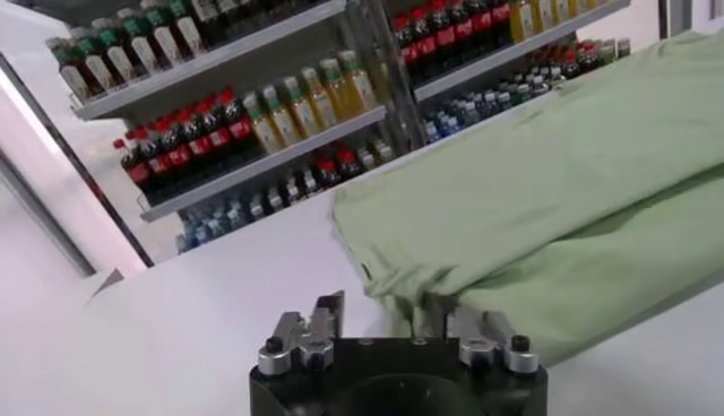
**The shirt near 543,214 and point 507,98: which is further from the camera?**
It's point 507,98.

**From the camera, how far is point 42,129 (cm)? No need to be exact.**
About 174 centimeters.

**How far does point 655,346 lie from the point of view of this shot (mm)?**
169 millimeters, roughly.

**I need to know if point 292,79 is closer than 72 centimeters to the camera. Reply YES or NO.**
NO

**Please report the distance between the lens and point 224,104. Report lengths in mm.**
Roughly 1211 millimeters from the viewpoint.

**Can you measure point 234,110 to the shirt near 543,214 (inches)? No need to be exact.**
44 inches or so.

